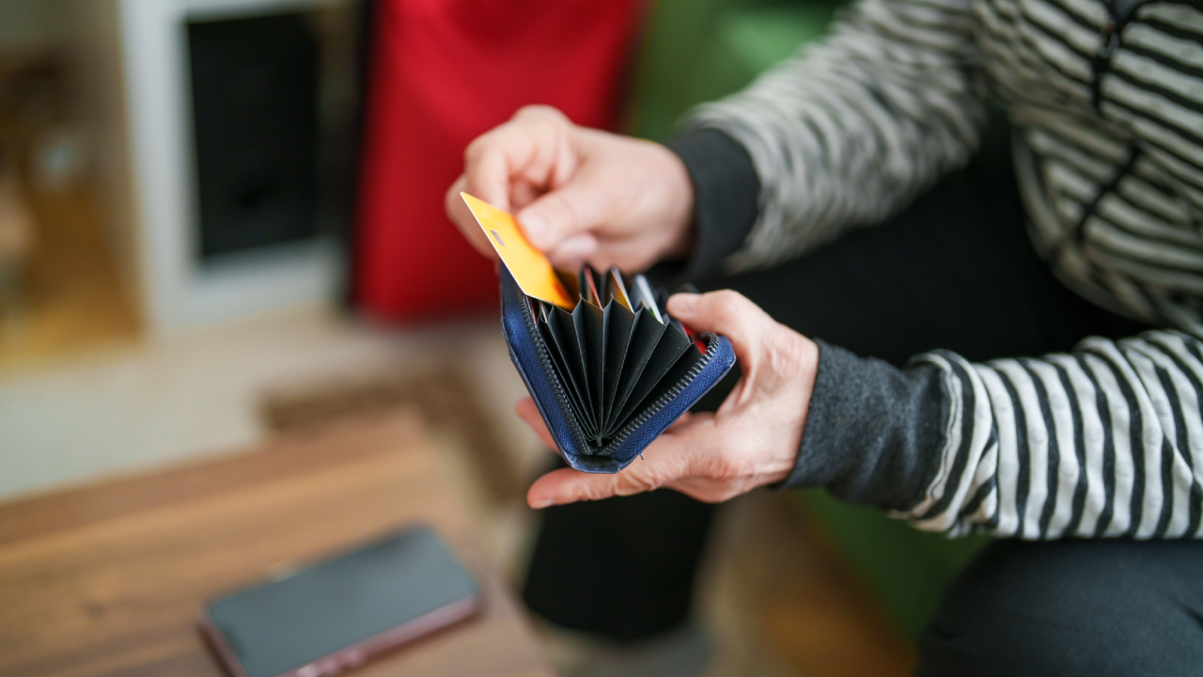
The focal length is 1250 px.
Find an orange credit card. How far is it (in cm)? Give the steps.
Location: (519, 253)
Endpoints: (466, 193), (570, 309)
Size in pixels = sqrt((570 - 466)^2 + (309 - 193)^2) = 156 px
Physical size: about 6.7 cm
Depth = focal length * physical size / size in pixels = 1250 * 6.7 / 156 = 53.7 cm
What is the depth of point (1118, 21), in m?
0.58
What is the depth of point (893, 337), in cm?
63.9
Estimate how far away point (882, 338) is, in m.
0.64
